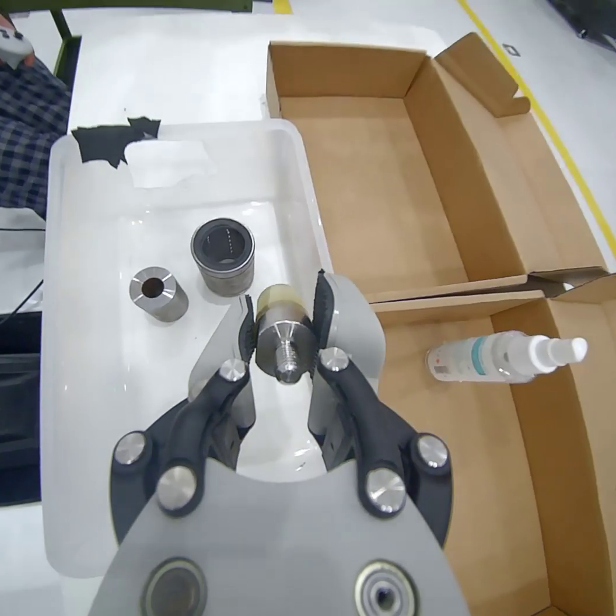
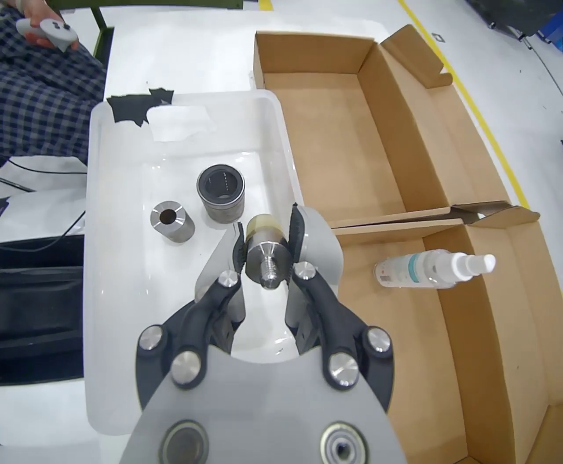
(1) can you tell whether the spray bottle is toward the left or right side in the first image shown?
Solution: right
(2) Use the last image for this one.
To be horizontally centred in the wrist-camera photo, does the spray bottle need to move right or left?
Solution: left
